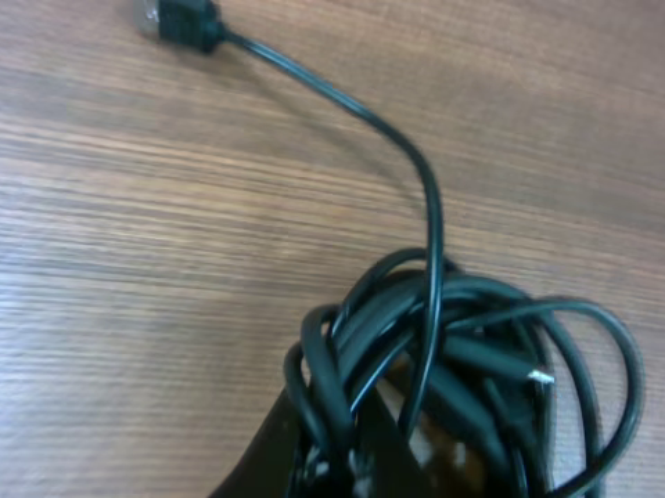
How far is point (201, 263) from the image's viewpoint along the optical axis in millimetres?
119

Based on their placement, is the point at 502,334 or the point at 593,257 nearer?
the point at 502,334

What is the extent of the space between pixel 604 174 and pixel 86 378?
18.6cm

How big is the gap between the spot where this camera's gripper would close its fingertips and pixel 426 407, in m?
0.035

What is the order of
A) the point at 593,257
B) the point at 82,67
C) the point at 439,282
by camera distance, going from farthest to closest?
the point at 593,257 → the point at 82,67 → the point at 439,282

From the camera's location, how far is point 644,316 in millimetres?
156

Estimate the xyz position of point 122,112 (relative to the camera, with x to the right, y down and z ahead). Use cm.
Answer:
(-5.9, -3.9, 12.7)

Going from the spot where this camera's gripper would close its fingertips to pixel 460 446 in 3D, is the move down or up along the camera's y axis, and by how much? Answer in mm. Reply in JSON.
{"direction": "down", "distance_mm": 20}

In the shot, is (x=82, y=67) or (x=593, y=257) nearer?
(x=82, y=67)

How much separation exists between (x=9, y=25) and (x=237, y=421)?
4.98 inches

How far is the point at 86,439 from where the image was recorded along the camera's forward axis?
3.93 inches

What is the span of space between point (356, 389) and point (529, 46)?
6.52 inches

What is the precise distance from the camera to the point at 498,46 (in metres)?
0.179

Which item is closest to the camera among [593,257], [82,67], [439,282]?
[439,282]

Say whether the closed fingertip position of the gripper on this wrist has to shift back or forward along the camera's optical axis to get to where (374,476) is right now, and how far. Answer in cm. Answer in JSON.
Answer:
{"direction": "back", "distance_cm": 3.6}

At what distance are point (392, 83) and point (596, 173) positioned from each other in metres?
0.087

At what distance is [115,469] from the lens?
0.099 metres

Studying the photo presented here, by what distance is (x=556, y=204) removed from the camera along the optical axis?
16.1cm

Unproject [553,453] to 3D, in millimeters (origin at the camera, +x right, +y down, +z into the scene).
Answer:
(64, 59, 129)

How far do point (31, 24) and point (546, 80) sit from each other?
18.1 centimetres

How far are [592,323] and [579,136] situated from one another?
75 mm

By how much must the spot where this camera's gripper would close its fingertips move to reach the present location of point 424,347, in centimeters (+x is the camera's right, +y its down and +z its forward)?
(2.1, -1.2, 0.5)

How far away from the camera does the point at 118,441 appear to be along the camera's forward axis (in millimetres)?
101

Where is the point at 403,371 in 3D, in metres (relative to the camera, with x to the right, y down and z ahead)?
(0.019, 0.032, 0.118)

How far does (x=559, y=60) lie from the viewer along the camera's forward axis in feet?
0.612

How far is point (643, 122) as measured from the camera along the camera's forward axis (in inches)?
7.45
